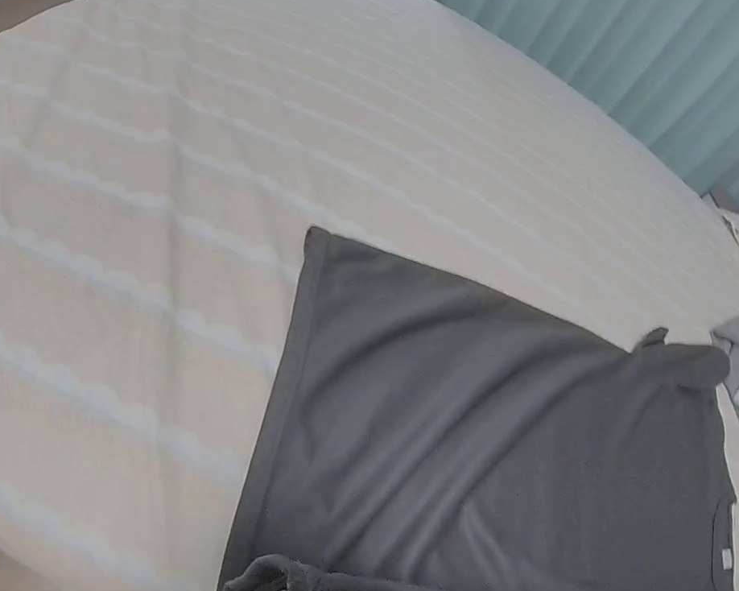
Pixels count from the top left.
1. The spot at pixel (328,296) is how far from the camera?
31.8 cm
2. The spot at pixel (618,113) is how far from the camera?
144.2 cm
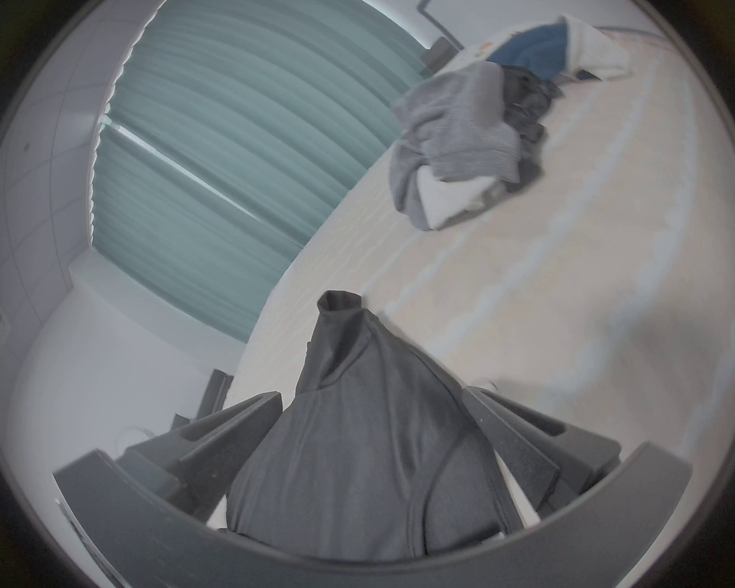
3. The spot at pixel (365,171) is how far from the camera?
121.5 cm
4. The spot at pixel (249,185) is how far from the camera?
119.2 cm
